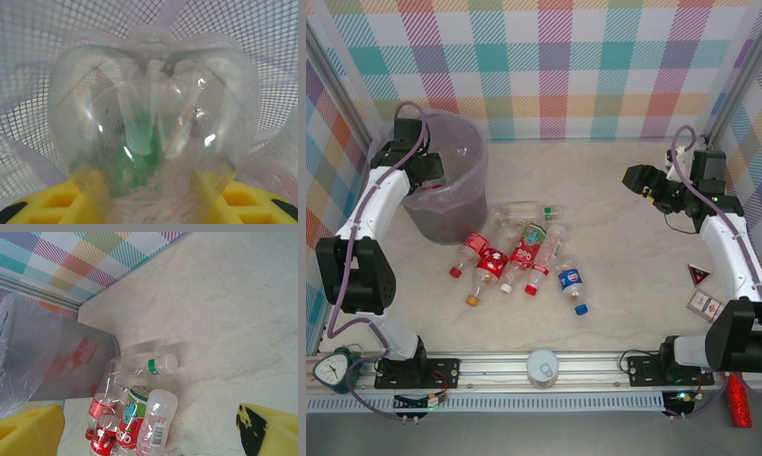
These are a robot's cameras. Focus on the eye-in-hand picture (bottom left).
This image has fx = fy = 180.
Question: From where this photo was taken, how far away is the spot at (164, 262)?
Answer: 482 millimeters.

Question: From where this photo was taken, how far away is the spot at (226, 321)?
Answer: 323 millimeters.

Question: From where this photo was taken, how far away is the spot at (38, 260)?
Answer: 619 millimeters.

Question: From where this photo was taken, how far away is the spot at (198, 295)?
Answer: 379 millimeters.

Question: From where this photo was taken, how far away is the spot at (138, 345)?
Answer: 495 millimeters.

